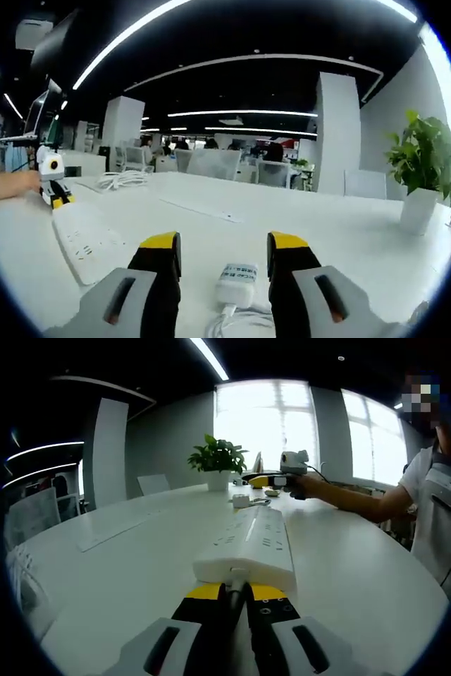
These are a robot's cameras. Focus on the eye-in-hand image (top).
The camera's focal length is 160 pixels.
The Euclidean distance from the white charger @ (237, 282) to the surface at (118, 141) measures 5.0 metres.
A string stretched from the surface at (110, 138) to the surface at (278, 102) would measure 5.1 metres.
Along the camera's viewing axis, the white charger @ (237, 282) is 0.1 metres out.
The camera is separated from the surface at (278, 102) by 4.0 metres.
In the depth comparison of the surface at (110, 138) and the surface at (337, 175), the closer one is the surface at (337, 175).
The direct distance between the surface at (291, 99) and the surface at (174, 118) works out to 3.7 metres.
Between the surface at (174, 118) and the surface at (291, 99), the greater distance from the camera belongs to the surface at (174, 118).
